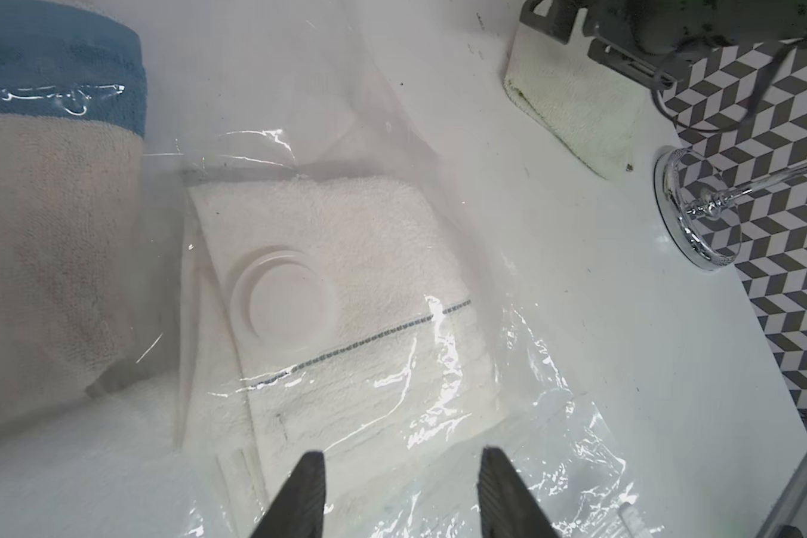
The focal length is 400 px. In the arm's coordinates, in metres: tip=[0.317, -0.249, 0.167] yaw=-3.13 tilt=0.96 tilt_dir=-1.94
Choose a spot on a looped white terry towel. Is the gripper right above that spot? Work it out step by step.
Looped white terry towel: at (371, 224)
Going straight down, the gripper lands at: (263, 426)
Gap right in the picture ≈ 0.054 m
Gap up in the picture ≈ 0.103 m
Picture right, in the arm's axes = (cos(yaw), sin(yaw)) = (cos(-3.13), sin(-3.13)) = (-1.000, -0.012)
Picture up, in the arm's axes = (-sin(yaw), cos(yaw)) = (0.012, -1.000)
Move = gap right × picture right + gap up × picture up = 0.054 × (-1.000, -0.012) + 0.103 × (0.012, -1.000) = (-0.053, -0.104) m
Target = tip + move = (0.317, -0.249) + (-0.053, -0.104) = (0.264, -0.353) m
Length of the move = √((-0.053)² + (-0.104)²) = 0.117 m
Lined up (within 0.02 m)? 0.117 ≥ 0.02, so no
